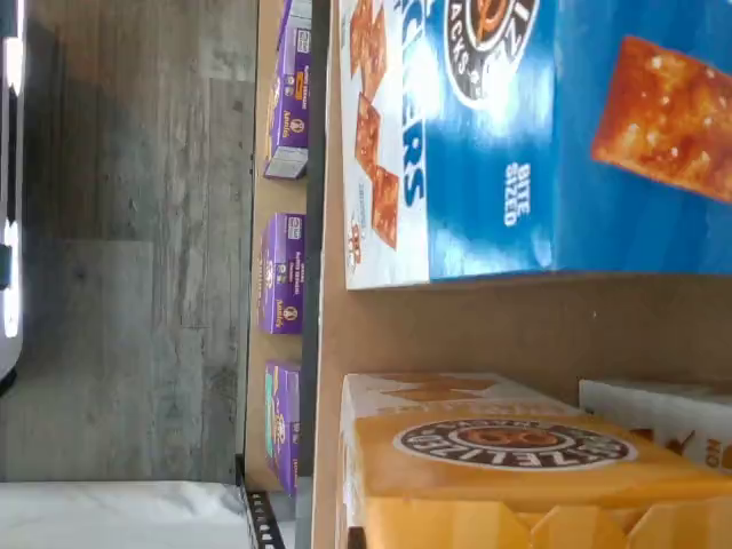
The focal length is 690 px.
Between the point at (x=636, y=185) and the point at (x=336, y=356), which is further from where the shot was taken? Format: JSON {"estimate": "point at (x=336, y=356)"}
Which one is closer up, the point at (x=36, y=116) or the point at (x=609, y=121)? Format: JSON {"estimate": "point at (x=609, y=121)"}
Depth to the point at (x=307, y=511), please. (in millimetres) Format: JSON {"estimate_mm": 350}
how far away is the point at (x=240, y=375) from the camera in this shot
(in millimetres) Format: JSON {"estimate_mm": 1026}
